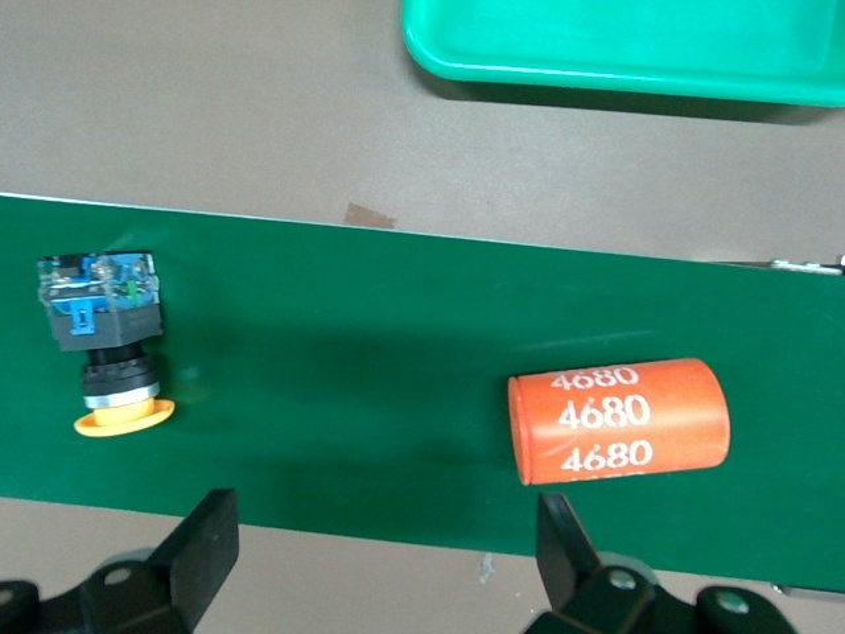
**Which direction, left or right, would you tug the orange cylinder seen at column 635, row 419 to get it farther from the middle of the image?
A: right B: left**
A

**Suppose the left side of the image were blacked out. Would the orange cylinder seen at column 635, row 419 be hidden?
A: yes B: no**
B

